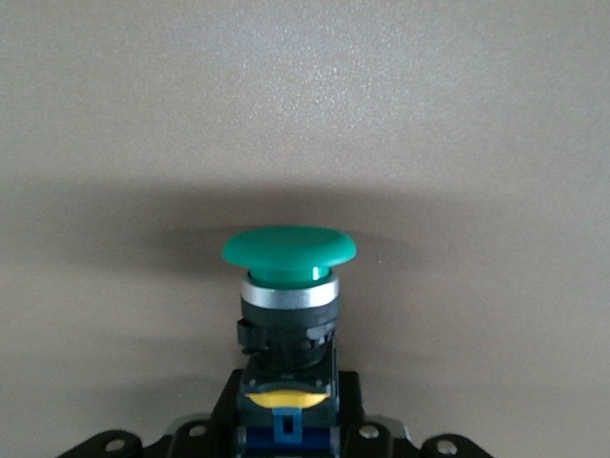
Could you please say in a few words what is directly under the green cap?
A silver ring
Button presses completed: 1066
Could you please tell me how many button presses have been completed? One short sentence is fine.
1066 button presses have been completed.
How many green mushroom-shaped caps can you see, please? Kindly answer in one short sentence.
There is one green mushroom-shaped cap.
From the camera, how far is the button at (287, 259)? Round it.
12 cm.
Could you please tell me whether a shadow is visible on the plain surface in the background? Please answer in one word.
Yes
